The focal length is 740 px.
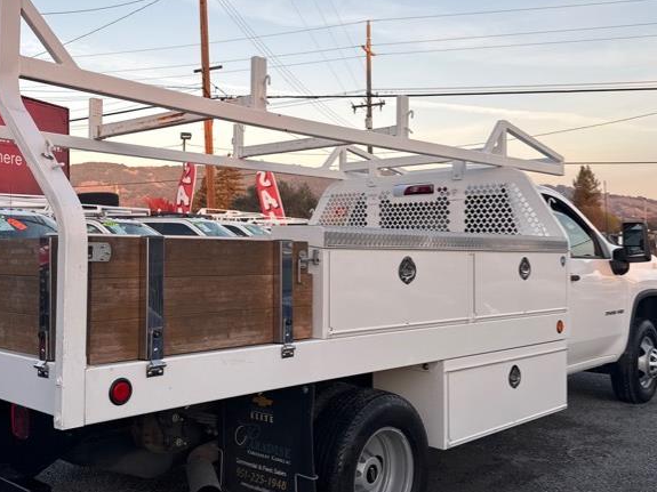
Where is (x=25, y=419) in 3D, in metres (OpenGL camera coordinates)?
(-1.25, -0.72, -2.97)

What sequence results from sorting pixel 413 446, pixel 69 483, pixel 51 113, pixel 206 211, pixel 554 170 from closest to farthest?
1. pixel 413 446
2. pixel 69 483
3. pixel 554 170
4. pixel 206 211
5. pixel 51 113

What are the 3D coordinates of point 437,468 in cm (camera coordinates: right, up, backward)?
(72, -149, -502)

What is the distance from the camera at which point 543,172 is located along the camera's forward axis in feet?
18.7

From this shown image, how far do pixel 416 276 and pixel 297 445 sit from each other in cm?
104

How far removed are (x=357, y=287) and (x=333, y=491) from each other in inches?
35.4

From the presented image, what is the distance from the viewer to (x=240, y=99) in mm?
3697

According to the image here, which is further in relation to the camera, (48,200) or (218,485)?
(218,485)

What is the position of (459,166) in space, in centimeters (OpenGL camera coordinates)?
(97, 60, -554)

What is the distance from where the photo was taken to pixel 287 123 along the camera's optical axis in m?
3.37

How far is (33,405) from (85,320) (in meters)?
0.41

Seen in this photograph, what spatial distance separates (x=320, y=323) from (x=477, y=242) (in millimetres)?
1328

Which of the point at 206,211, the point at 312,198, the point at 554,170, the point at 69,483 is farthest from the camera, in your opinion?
the point at 312,198

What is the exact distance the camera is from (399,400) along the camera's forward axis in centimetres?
365

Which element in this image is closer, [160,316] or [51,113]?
[160,316]

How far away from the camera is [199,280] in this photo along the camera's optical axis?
270 centimetres

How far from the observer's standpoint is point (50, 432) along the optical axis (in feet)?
9.95

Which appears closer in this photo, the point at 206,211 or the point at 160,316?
the point at 160,316

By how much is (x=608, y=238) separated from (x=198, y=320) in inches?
212

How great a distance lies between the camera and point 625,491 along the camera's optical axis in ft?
15.6

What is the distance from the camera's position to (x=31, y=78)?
2.53 metres

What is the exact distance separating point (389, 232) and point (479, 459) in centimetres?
246

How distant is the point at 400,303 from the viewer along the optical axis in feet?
11.9
